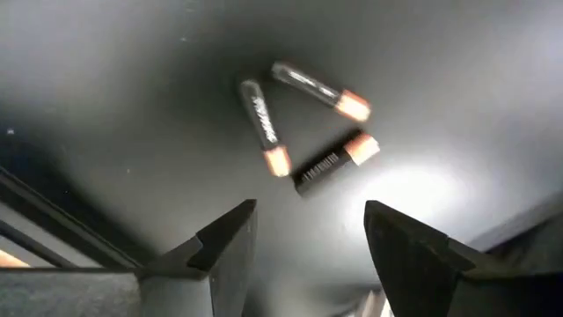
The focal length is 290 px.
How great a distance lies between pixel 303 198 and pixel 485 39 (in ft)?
0.384

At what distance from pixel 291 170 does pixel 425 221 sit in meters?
0.105

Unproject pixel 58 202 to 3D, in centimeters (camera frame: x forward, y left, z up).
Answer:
(14.2, 11.3, -2.1)

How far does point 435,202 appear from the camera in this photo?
179 mm

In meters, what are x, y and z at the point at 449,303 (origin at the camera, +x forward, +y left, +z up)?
(0.057, -0.034, -0.029)

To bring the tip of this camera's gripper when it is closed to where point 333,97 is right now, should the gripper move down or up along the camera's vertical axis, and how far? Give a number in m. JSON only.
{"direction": "up", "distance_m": 0.049}

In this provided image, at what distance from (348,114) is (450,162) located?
0.244 ft

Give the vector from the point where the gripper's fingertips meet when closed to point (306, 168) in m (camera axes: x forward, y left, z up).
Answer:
(0.045, -0.002, 0.015)

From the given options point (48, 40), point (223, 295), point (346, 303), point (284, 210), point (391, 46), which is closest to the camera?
point (223, 295)

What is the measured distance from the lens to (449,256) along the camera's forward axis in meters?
0.062

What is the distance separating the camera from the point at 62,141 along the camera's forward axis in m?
0.125

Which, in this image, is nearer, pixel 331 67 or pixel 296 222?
pixel 331 67

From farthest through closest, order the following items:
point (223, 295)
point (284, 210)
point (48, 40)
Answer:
point (284, 210), point (48, 40), point (223, 295)

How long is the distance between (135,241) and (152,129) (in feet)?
0.244

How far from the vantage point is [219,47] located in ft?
0.379

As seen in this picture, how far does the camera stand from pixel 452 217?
192 millimetres

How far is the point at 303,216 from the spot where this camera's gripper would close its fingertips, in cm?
6.4

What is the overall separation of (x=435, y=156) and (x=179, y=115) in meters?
0.138

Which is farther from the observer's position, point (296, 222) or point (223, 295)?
point (296, 222)

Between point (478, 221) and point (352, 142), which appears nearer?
point (352, 142)

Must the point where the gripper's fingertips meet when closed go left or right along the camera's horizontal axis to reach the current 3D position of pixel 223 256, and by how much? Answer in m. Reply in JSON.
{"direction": "left", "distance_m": 0.024}

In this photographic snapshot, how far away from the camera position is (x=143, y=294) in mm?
37

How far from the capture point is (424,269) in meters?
0.066

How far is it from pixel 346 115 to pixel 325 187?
0.045 m

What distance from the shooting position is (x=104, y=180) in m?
0.138

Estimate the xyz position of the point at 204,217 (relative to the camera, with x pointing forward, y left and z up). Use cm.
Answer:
(16.1, 4.5, -3.1)

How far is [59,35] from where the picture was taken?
104 mm
